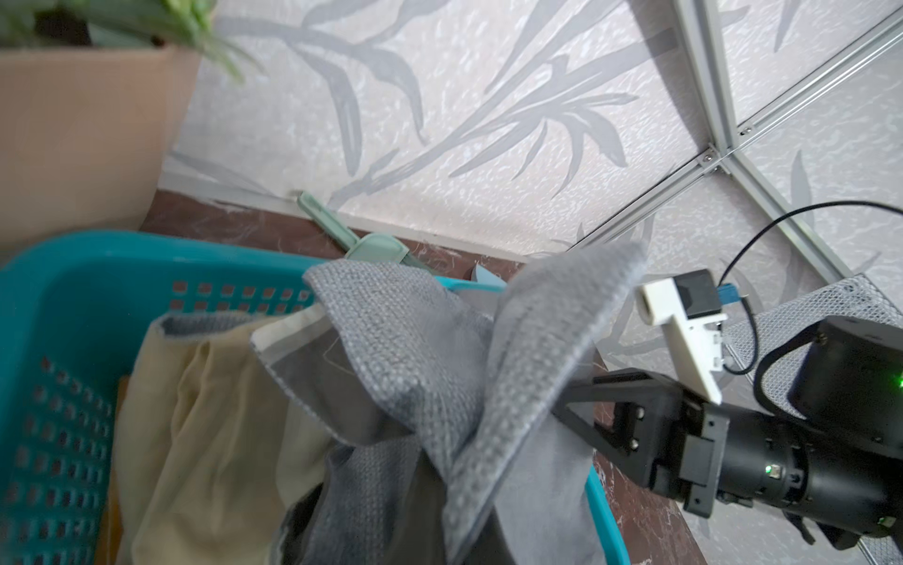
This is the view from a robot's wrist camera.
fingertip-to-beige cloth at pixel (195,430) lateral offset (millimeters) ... left by 96
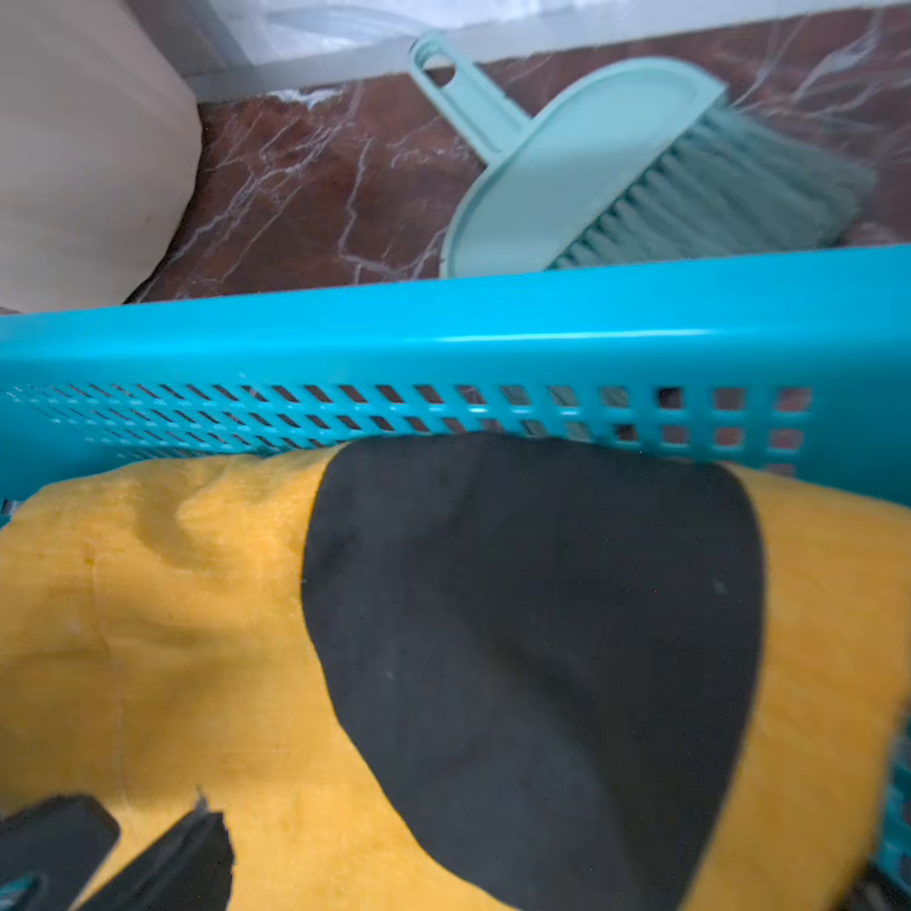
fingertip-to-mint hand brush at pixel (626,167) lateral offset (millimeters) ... right by 45
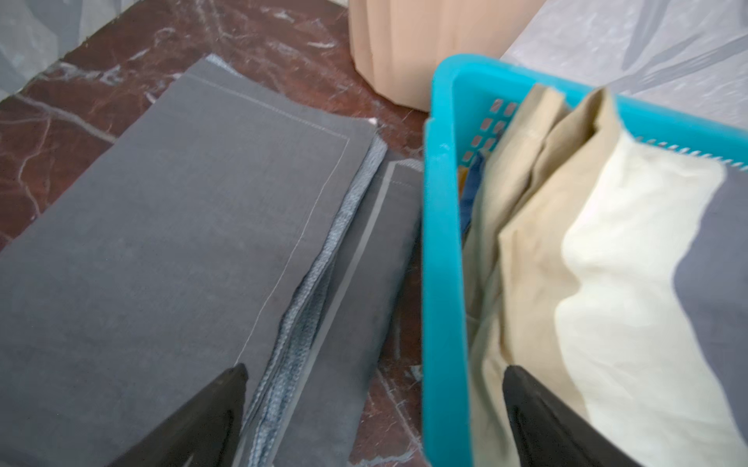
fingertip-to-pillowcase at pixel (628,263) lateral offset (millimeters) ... right by 160
